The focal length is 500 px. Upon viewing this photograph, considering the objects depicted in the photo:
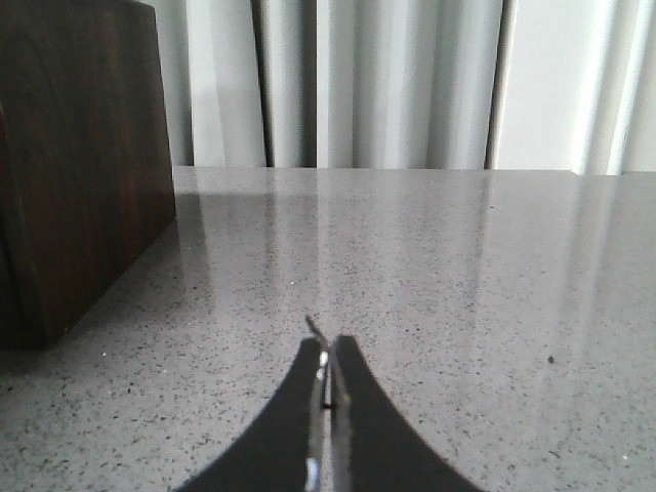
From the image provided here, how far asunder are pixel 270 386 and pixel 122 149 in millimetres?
229

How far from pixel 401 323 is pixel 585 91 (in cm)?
52.7

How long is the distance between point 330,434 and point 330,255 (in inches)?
13.35

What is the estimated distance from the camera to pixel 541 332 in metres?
0.32

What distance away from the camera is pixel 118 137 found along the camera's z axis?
0.38m

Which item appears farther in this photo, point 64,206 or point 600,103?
point 600,103

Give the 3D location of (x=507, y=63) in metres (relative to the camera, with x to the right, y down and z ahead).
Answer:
(0.241, -0.235, 0.691)

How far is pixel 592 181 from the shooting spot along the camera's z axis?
682mm

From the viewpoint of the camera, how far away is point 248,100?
2.359 feet

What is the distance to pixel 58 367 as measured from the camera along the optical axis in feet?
0.93

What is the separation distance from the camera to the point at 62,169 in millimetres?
305

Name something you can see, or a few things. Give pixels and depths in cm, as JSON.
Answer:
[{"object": "counter", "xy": [441, 267], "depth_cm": 41.8}]

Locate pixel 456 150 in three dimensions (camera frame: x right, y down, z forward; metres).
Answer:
(0.186, -0.127, 0.749)

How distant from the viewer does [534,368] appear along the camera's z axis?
287mm

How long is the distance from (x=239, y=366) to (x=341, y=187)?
1.319 feet

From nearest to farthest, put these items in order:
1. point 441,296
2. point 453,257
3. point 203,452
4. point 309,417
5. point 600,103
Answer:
point 309,417
point 203,452
point 441,296
point 453,257
point 600,103

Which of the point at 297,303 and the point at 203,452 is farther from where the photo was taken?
the point at 297,303

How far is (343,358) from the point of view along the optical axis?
0.10 m
